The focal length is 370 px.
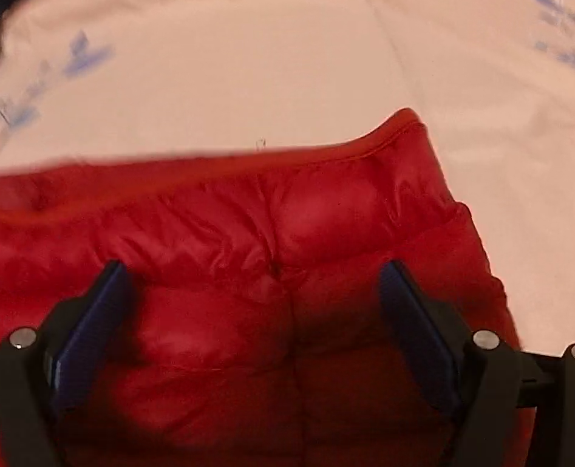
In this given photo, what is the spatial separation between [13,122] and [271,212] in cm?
35.7

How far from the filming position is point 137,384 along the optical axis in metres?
0.10

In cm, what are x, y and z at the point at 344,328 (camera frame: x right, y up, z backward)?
(1.8, -3.1, -11.6)

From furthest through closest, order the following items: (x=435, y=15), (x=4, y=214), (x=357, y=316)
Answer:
(x=435, y=15), (x=4, y=214), (x=357, y=316)

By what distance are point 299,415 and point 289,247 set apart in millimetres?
57

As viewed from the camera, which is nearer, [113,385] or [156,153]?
[113,385]

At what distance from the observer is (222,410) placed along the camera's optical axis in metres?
0.10

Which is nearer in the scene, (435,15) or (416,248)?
(416,248)

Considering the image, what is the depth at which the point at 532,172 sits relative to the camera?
20.1cm

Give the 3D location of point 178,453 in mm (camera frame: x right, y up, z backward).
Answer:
(-28, -64, -90)

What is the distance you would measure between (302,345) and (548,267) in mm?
149

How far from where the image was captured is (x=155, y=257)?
0.13m

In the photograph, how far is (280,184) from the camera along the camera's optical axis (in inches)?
5.37

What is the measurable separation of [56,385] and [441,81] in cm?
29.1

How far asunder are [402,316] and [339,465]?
0.150 feet

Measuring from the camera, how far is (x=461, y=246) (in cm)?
12.3

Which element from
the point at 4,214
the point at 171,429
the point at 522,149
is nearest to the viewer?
the point at 171,429

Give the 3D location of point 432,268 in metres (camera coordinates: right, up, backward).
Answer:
(0.049, -0.013, -0.121)

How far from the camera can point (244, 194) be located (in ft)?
0.45

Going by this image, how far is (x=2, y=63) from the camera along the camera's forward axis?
1.346 feet

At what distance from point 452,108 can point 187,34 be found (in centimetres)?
27.6

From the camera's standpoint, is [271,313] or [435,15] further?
[435,15]

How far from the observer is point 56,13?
0.39m
